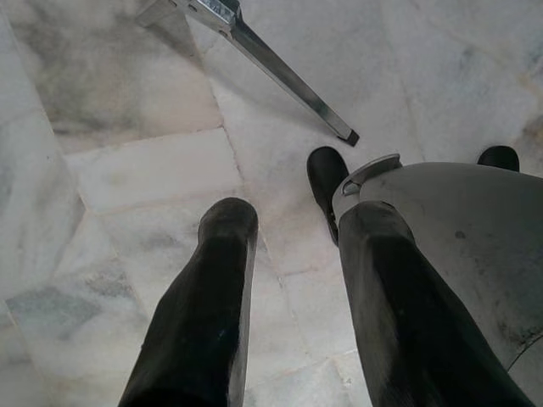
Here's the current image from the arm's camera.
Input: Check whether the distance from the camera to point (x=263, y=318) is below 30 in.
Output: yes
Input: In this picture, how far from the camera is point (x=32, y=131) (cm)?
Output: 57.6 cm
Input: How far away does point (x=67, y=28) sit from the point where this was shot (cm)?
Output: 54.7 cm
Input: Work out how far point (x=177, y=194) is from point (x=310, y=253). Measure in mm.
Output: 253 mm
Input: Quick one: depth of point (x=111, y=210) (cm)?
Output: 59.5 cm
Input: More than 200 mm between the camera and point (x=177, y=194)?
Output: yes
